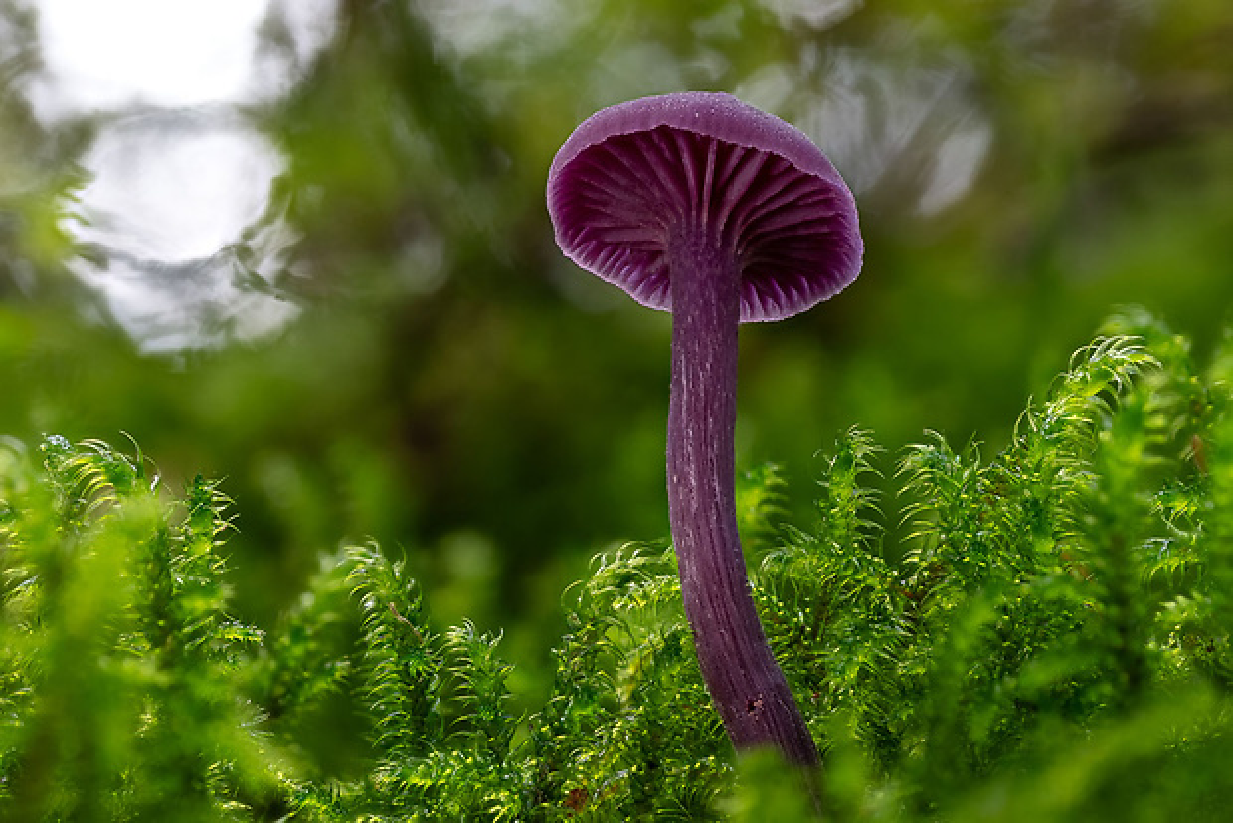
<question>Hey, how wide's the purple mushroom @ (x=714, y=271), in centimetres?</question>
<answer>3.0 centimetres</answer>
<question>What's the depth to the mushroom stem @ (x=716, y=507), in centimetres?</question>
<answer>11.8 centimetres</answer>
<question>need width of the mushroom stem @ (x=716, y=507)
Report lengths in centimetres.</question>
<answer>0.6 centimetres</answer>
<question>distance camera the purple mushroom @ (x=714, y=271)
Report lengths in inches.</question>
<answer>5.1 inches</answer>
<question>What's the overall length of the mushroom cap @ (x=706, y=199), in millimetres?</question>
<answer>35 millimetres</answer>
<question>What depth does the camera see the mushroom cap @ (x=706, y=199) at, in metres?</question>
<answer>0.129 metres</answer>
